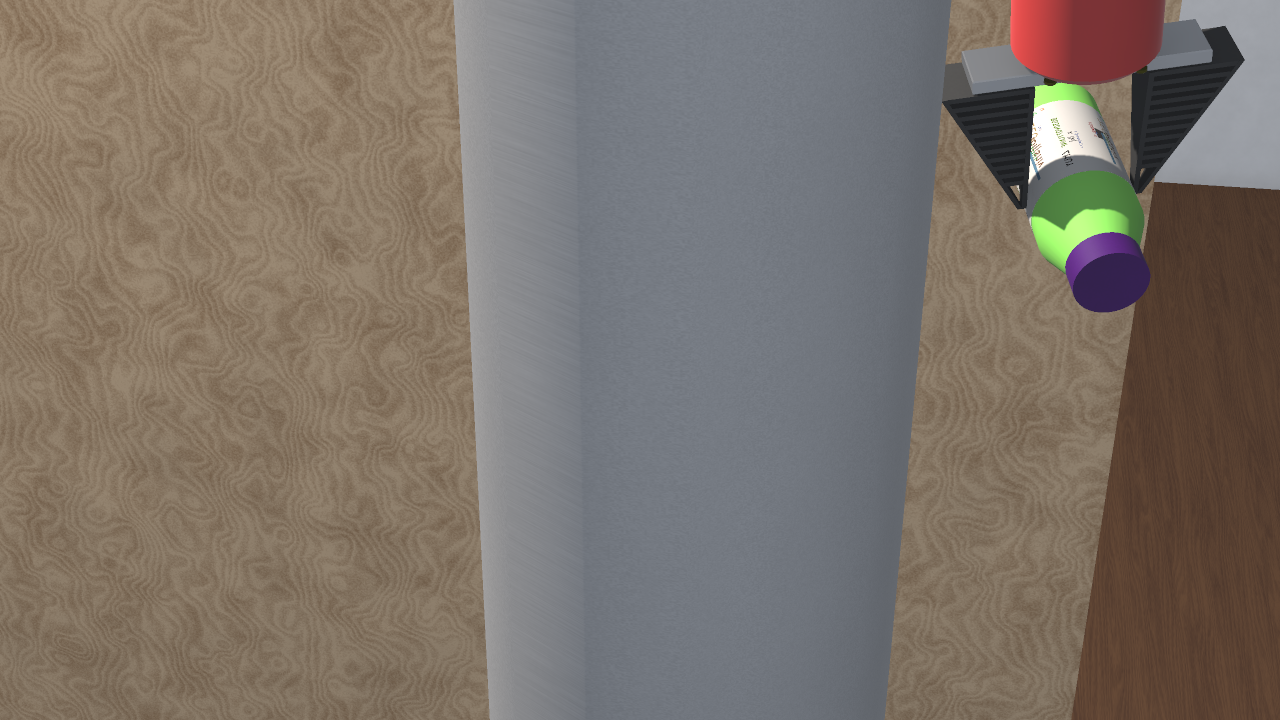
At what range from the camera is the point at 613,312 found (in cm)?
24.8

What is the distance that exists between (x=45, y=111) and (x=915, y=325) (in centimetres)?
73.6

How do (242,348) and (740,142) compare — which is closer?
(740,142)

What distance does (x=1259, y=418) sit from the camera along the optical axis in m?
2.767

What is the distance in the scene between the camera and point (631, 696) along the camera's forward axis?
0.281 metres

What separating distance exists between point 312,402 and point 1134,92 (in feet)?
1.623

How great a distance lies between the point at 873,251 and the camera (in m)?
0.251

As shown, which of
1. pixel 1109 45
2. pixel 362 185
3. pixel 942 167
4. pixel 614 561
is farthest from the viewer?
pixel 362 185

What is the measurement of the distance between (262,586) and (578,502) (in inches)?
32.47

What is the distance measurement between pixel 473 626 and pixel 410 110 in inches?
13.15

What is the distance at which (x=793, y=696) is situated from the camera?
0.283 metres

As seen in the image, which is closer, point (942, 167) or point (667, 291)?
point (667, 291)

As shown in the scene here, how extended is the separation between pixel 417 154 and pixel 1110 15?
38.1 cm

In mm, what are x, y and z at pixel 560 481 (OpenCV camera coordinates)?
(-12, 19, 267)

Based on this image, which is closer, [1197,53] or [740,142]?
[740,142]

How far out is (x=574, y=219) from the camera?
0.243 metres

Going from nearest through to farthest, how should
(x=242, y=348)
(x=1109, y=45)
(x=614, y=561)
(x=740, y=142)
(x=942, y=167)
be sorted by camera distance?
(x=740, y=142) → (x=614, y=561) → (x=1109, y=45) → (x=942, y=167) → (x=242, y=348)

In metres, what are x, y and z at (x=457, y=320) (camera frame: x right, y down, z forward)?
(-0.098, -0.021, 0.922)

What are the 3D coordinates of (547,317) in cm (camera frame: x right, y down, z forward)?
(-1.4, -0.6, 25.5)

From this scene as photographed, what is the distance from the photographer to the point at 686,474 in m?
0.257

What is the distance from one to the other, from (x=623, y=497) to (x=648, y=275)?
38 mm

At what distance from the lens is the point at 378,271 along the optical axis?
36.06 inches

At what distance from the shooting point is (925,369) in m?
0.882
